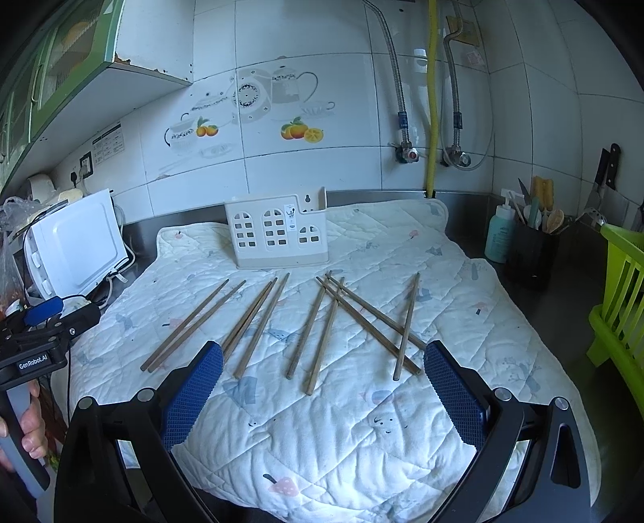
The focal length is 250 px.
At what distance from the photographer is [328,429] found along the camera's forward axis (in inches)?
7.56

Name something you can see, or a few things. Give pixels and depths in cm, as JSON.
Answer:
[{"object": "quilted cloth", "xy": [362, 435], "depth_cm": 18.4}, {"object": "white holder", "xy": [278, 235], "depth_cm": 45.8}, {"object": "chopsticks", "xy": [261, 327], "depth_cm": 32.3}]

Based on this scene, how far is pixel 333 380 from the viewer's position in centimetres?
24.3

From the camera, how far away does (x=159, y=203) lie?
0.601m

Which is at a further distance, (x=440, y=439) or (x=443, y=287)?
(x=443, y=287)

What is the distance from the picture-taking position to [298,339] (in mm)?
306

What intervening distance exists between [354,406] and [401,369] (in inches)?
2.73

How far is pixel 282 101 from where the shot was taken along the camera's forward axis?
18.80 inches

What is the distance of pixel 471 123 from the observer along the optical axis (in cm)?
46.2

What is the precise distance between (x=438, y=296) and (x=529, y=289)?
0.723 feet

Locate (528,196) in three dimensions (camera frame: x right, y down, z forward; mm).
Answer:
(453, -168, 381)

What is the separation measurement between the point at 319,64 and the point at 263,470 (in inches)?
28.13

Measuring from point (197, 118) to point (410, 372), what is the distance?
70.1cm

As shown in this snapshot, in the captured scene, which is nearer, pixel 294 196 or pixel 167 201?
pixel 294 196

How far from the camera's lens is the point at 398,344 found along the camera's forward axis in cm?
27.8

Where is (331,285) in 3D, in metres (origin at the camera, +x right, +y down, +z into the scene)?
(0.016, 0.020, 0.412)

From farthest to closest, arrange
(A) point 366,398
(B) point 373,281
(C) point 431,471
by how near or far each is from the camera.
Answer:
(B) point 373,281
(A) point 366,398
(C) point 431,471

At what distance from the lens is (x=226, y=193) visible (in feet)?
1.939
